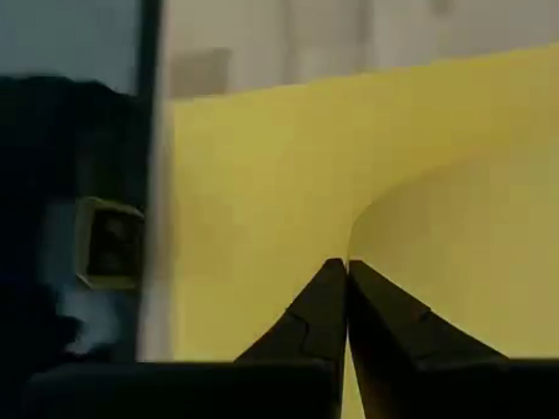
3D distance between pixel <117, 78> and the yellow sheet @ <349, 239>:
193 mm.
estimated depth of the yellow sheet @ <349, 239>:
212 mm.
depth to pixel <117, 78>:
280 mm.
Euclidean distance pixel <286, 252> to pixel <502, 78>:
146 mm.
